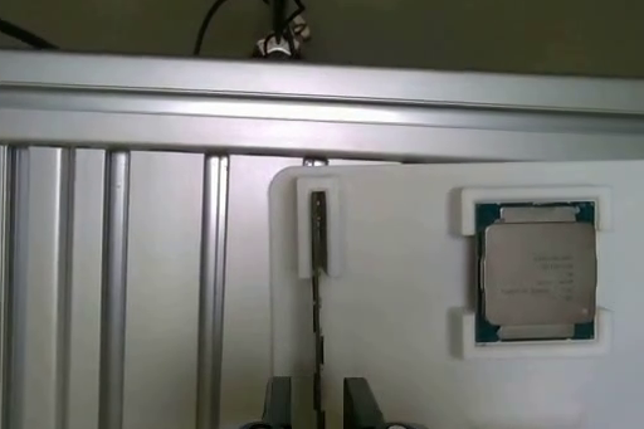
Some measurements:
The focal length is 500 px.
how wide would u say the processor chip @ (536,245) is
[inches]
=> My estimate is 1.7 inches.
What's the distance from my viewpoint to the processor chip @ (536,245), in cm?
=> Maybe 18.1 centimeters.
